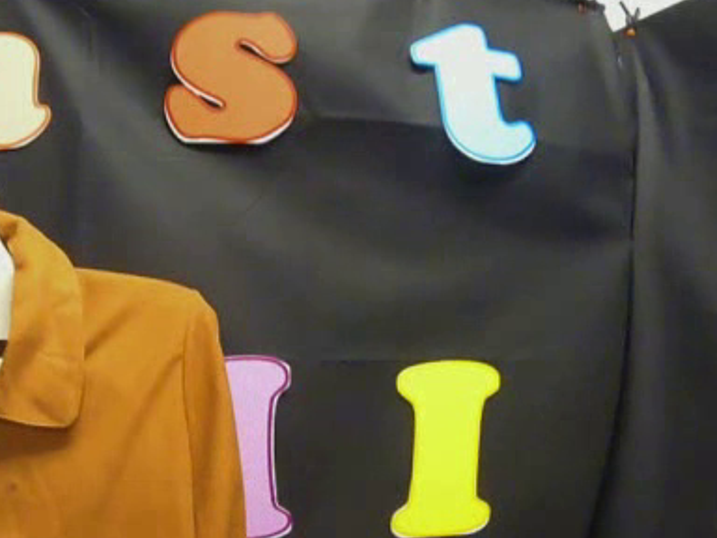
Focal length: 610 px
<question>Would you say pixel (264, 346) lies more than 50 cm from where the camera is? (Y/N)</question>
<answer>Y</answer>
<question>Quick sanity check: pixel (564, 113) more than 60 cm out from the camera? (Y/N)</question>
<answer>Y</answer>
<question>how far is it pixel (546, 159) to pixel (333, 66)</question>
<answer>My estimate is 36.6 cm.</answer>
